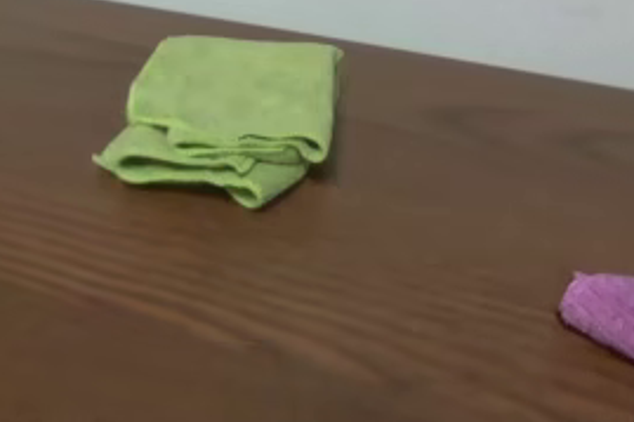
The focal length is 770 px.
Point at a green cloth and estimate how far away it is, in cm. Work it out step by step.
Position in the image: (232, 97)
Endpoints: (129, 104), (330, 132)
Apparent size = √((330 - 129)² + (132 - 104)²) = 203 px
True size ≈ 11.6 cm
Distance from the camera = focal length × true size / apparent size = 770 × 11.6 / 203 = 44.0 cm
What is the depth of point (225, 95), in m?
0.453
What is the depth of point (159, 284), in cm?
36.8
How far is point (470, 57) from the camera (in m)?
0.633
